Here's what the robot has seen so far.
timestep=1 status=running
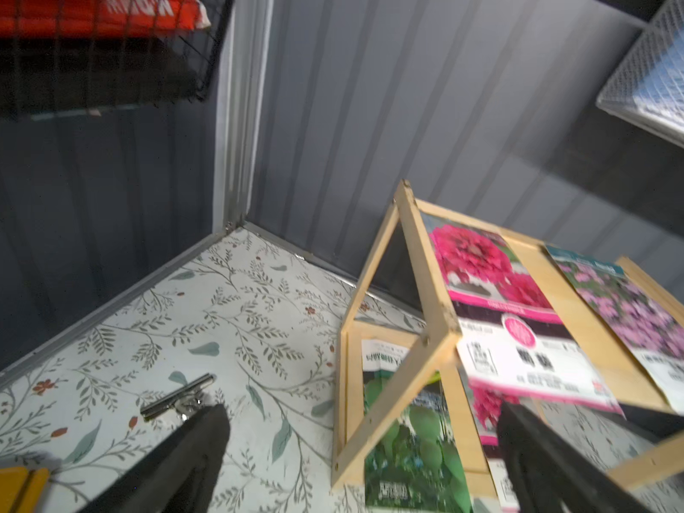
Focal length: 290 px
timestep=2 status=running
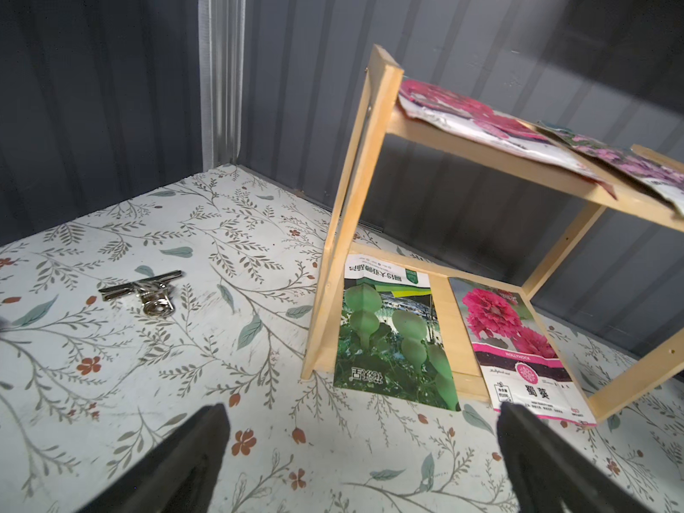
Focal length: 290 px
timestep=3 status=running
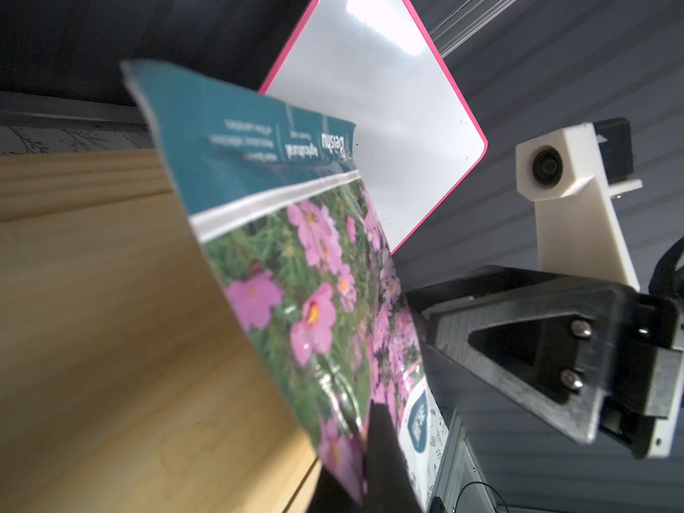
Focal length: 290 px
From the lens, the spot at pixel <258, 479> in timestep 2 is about twenty centimetres away.
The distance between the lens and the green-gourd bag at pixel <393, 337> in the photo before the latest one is twenty-eight centimetres.
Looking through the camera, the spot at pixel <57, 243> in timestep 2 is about thirty centimetres away.
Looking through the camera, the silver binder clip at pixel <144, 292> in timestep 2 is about twenty-eight centimetres away.
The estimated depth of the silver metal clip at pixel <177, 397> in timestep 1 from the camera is thirty centimetres.
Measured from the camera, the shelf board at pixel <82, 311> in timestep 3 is ten centimetres away.
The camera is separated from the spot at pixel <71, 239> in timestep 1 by thirty-two centimetres.
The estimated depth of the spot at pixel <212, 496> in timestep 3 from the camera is eleven centimetres.
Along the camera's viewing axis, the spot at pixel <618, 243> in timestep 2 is thirty-eight centimetres out.
